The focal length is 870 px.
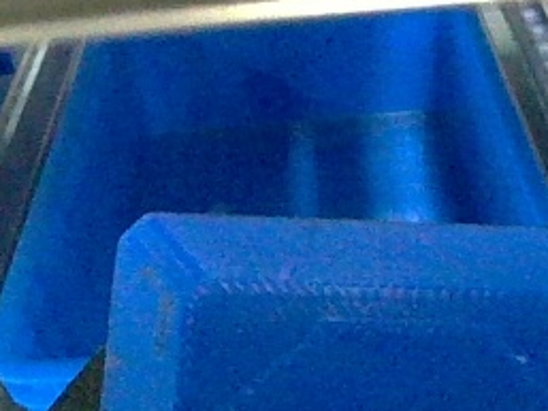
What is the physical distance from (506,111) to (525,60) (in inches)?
15.25

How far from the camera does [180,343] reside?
6.5 centimetres

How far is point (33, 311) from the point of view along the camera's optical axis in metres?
0.52

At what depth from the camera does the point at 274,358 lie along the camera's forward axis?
0.07 meters

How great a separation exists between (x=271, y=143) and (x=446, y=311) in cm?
80.5

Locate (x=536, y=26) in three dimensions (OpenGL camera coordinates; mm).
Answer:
(308, 211, -992)

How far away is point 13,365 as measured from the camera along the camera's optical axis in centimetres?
48.1

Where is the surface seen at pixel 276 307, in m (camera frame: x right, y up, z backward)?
(0.000, -0.008, -0.065)

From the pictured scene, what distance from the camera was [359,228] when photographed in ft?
0.23

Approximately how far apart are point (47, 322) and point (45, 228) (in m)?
0.06

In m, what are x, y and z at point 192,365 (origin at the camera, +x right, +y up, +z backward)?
(-0.006, -0.012, -0.065)

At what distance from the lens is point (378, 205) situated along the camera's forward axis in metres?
0.79

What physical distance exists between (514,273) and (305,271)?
0.052 ft

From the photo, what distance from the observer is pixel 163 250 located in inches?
2.64

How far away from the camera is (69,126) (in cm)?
63.7

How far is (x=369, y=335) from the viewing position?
0.213 ft

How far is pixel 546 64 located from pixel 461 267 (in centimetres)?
93.7
